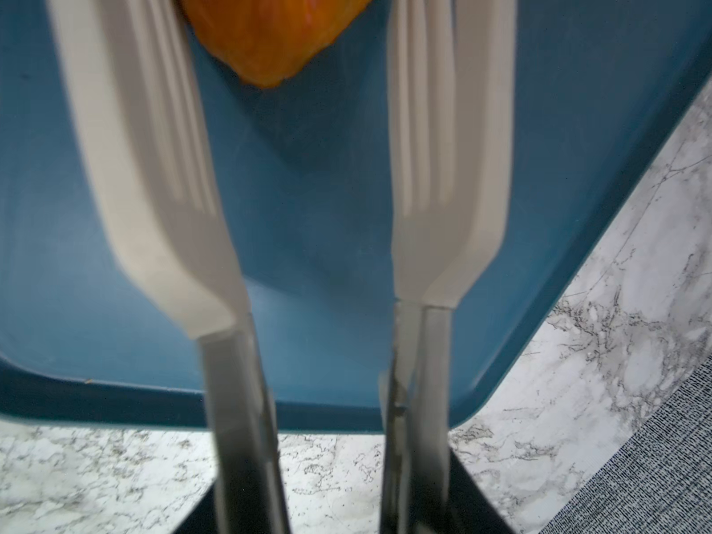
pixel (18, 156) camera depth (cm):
8.1
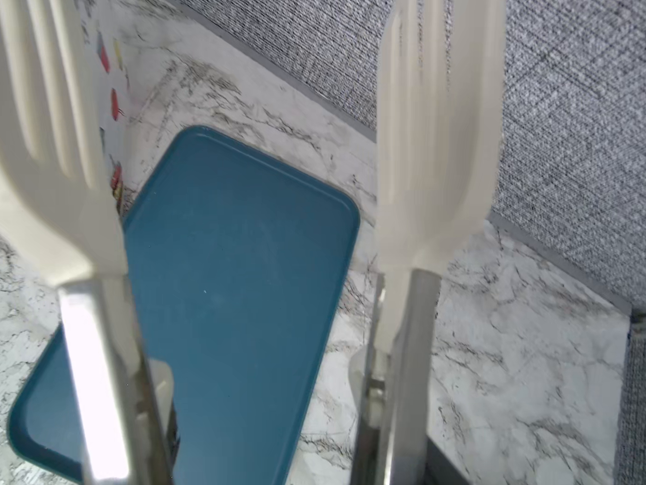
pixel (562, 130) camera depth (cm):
42.4
